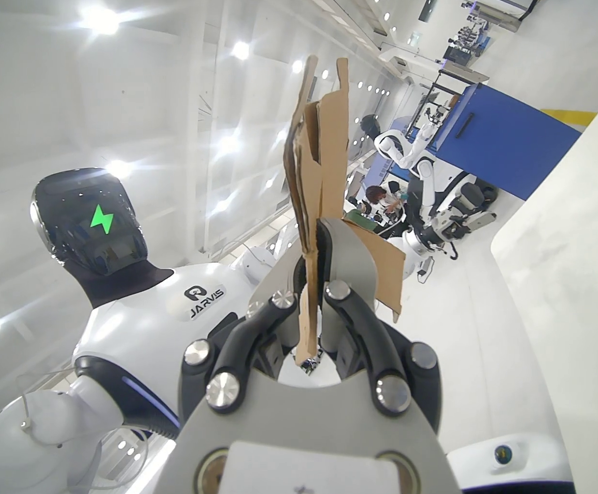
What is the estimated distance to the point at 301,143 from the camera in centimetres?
9.4

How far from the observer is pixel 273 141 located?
5.65 m

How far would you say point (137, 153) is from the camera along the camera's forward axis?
12.276 ft

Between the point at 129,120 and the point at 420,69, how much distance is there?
6838 millimetres

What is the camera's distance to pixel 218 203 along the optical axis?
17.589 ft

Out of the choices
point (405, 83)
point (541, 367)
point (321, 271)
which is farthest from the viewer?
point (405, 83)

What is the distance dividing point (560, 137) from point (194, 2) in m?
4.58

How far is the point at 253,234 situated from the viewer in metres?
6.49

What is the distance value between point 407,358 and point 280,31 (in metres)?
6.21

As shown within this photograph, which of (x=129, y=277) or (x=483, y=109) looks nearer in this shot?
(x=129, y=277)

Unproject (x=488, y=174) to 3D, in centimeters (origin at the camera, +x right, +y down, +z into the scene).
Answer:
(108.0, -40.8, 125.1)

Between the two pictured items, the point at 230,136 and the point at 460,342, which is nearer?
the point at 460,342

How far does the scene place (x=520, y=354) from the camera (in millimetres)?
1133

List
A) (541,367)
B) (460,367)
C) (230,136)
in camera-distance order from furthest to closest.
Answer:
(230,136)
(460,367)
(541,367)

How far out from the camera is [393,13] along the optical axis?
5549mm

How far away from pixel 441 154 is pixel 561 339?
1.32m

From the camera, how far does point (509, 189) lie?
1.24 m

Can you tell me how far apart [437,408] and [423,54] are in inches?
322.14

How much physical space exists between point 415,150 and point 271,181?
4.51 meters

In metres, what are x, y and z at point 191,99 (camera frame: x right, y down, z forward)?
(-1.843, -2.537, 3.839)

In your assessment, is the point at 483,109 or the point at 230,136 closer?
the point at 483,109

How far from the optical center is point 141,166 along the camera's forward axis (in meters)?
3.90

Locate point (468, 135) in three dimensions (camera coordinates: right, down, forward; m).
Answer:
(0.941, -0.613, 1.204)
